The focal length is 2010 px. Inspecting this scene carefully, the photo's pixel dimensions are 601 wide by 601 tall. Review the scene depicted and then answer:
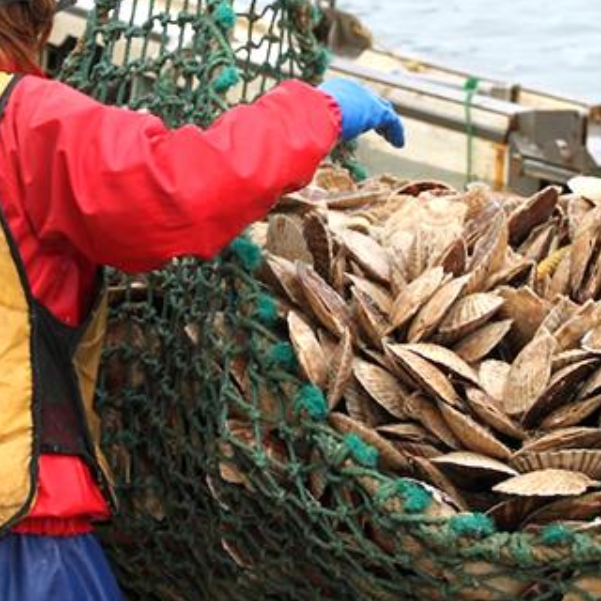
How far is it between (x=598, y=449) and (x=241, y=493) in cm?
54

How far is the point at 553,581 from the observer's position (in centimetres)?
288

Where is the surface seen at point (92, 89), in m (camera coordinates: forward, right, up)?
(3.51, -0.36, 0.37)

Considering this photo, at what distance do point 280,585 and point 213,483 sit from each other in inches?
7.3

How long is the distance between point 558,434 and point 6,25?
39.4 inches

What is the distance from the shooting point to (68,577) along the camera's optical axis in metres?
2.82

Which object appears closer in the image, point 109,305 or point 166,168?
point 166,168

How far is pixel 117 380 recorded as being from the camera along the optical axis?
3203 mm

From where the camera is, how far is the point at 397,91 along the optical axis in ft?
23.1

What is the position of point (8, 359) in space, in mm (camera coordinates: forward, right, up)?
(2781, -401, -81)

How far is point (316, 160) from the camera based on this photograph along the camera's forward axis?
110 inches

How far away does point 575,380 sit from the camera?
3.03 metres

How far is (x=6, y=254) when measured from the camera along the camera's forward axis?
277cm

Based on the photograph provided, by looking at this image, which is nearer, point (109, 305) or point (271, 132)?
point (271, 132)

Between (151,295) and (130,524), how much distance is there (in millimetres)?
363

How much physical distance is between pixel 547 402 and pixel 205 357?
1.71 ft

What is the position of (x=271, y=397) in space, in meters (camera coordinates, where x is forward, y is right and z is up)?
(3.00, -0.04, -0.14)

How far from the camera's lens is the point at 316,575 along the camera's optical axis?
2998mm

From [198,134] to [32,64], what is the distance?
356 mm

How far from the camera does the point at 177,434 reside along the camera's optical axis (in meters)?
3.07
